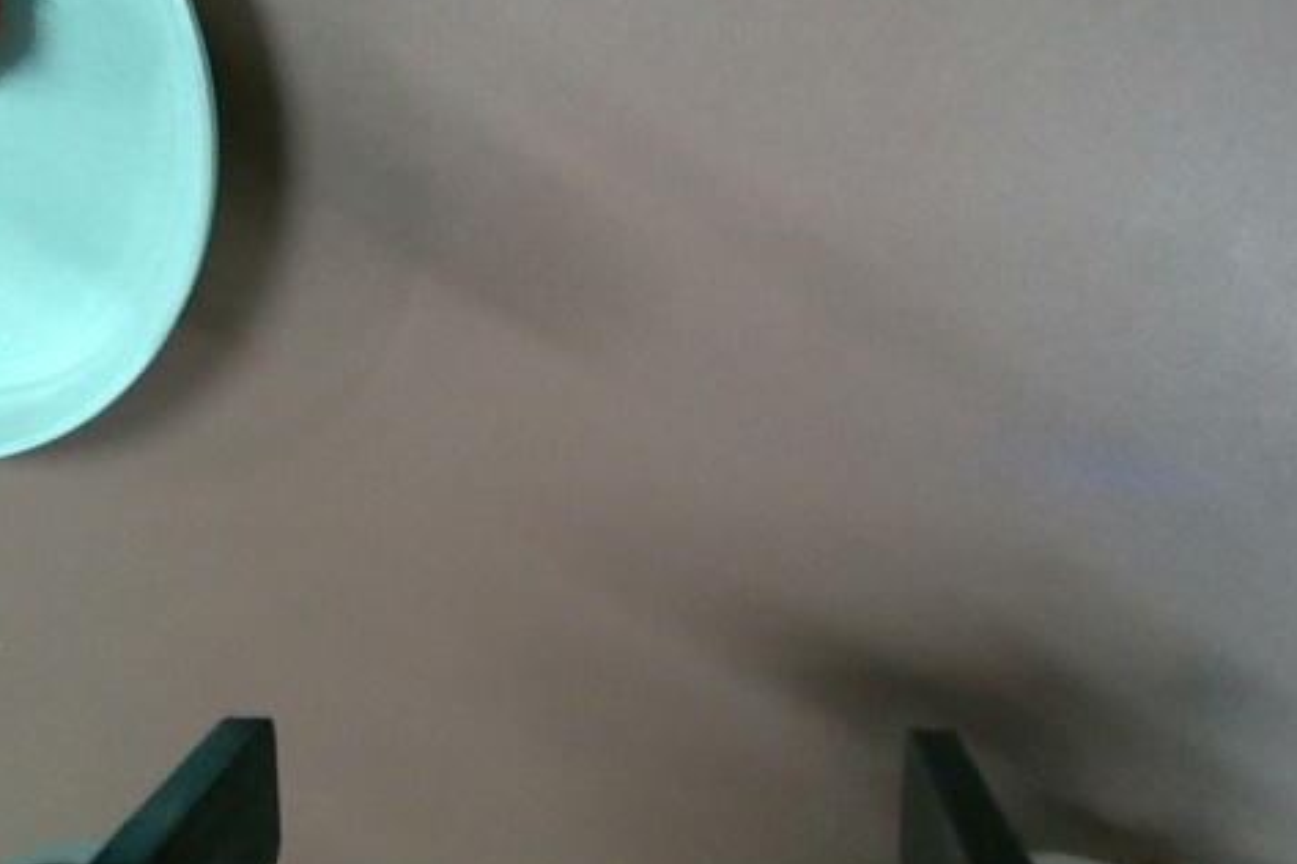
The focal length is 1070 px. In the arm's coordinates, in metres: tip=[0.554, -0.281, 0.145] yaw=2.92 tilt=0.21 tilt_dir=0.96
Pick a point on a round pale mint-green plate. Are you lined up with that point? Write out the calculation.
Round pale mint-green plate: pixel (105, 303)
Spot straight below the gripper: (663, 455)
Gap right in the picture ≈ -0.157 m
Gap up in the picture ≈ 0.047 m
Picture right, in the arm's axes = (cos(yaw), sin(yaw)) = (cos(2.92), sin(2.92)) = (-0.976, 0.220)
Picture up, in the arm's axes = (-sin(yaw), cos(yaw)) = (-0.220, -0.976)
Move = gap right · picture right + gap up · picture up = -0.157 · (-0.976, 0.220) + 0.047 · (-0.220, -0.976) = (0.143, -0.080) m
Goal = tip + move = (0.554, -0.281) + (0.143, -0.080) = (0.697, -0.361) m
Length of the move = √(0.143² + (-0.080)²) = 0.164 m
Lined up (within 0.02 m)? 0.164 ≥ 0.02, so no
